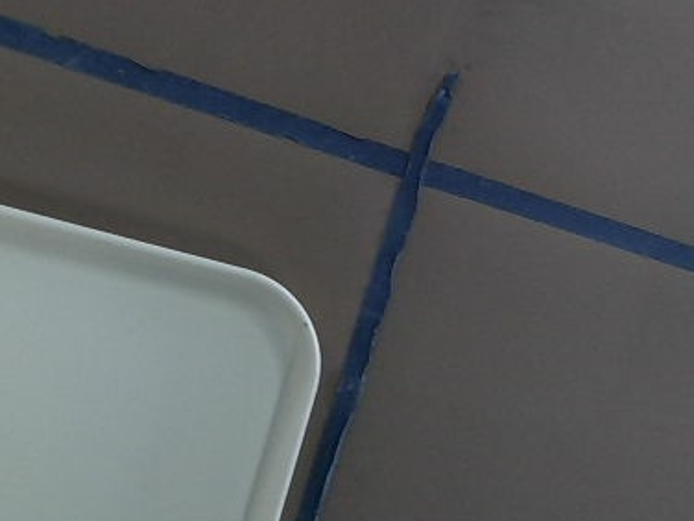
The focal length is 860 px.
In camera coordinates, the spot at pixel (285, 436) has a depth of 30.8cm.
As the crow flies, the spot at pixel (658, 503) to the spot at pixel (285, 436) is 15.4cm.
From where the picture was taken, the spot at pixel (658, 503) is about 33.9cm away.
